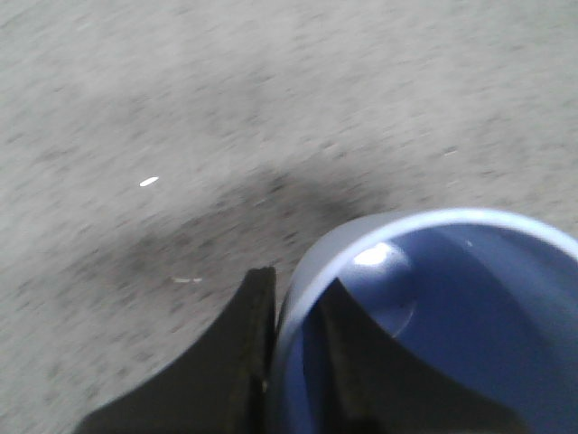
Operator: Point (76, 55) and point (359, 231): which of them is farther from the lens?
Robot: point (76, 55)
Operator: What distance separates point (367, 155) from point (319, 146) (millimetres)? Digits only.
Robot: 25
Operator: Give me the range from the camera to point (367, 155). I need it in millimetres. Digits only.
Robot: 221
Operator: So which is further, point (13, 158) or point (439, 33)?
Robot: point (439, 33)
